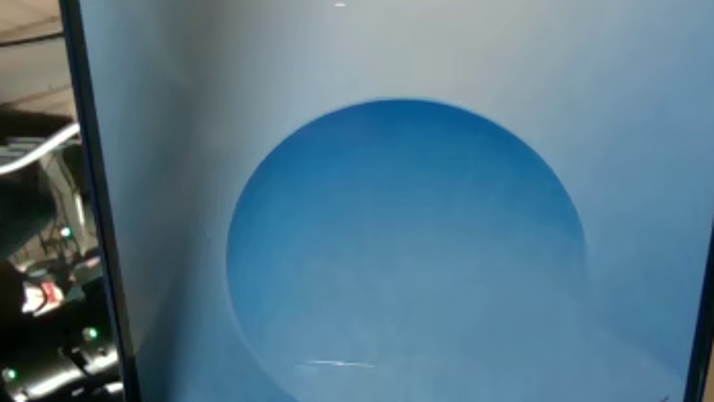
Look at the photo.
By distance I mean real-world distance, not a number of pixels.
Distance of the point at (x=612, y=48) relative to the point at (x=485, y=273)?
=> about 1.2 inches
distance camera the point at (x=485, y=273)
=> about 3.1 inches
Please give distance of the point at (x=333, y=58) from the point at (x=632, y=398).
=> about 2.2 inches
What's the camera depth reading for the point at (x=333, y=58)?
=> about 2.9 inches
